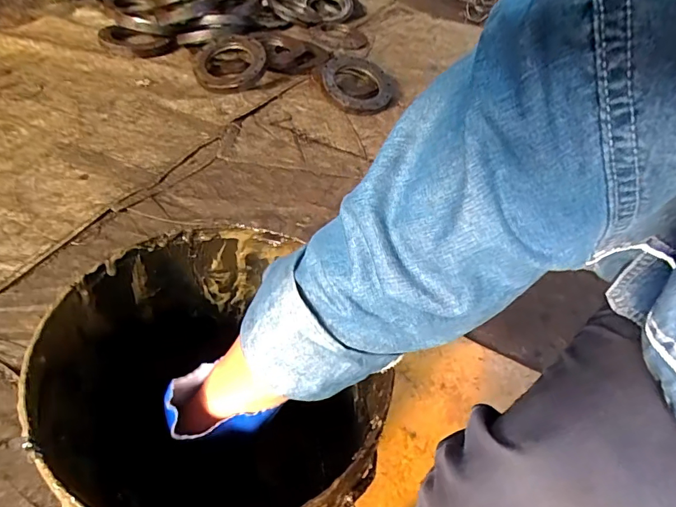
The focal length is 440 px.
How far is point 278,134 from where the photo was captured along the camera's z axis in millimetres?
1142

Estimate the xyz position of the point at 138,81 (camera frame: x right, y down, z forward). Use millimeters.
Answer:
(-539, -461, 1200)

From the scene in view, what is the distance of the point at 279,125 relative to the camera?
1.162m

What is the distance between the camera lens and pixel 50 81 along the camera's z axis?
1234 mm

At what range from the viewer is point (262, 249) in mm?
478

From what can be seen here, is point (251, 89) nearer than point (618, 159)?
No

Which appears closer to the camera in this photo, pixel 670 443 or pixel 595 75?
pixel 595 75

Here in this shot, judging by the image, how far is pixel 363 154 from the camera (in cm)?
114.9

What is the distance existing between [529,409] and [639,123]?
0.166 meters

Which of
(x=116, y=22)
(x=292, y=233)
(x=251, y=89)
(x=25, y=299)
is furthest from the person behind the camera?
(x=116, y=22)

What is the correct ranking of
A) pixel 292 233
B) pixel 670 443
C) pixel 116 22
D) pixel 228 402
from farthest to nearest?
1. pixel 116 22
2. pixel 292 233
3. pixel 228 402
4. pixel 670 443

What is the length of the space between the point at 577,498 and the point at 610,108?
0.167 m

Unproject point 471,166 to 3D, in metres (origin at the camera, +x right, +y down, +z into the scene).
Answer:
(0.053, -0.034, 0.181)

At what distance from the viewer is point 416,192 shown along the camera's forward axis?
223 mm

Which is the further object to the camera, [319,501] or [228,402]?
[228,402]

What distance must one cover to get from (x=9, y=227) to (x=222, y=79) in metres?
0.628

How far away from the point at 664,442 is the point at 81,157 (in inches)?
46.01

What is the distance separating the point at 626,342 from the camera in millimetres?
288

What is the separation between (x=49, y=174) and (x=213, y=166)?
0.368m

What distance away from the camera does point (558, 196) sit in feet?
0.560

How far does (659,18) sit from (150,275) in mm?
440

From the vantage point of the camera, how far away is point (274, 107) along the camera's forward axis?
1.200 m

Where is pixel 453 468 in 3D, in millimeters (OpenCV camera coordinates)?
(68, 128, 259)
